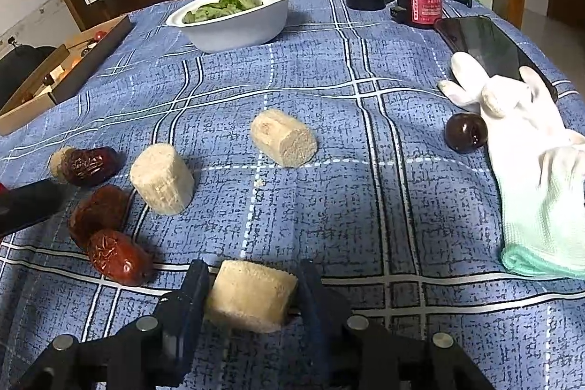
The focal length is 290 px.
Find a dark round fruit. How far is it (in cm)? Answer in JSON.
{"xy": [465, 132], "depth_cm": 12.7}
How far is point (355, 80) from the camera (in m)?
0.200
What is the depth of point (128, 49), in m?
0.404
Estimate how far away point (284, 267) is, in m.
0.129
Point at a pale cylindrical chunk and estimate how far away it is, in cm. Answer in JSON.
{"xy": [251, 296], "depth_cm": 9.8}
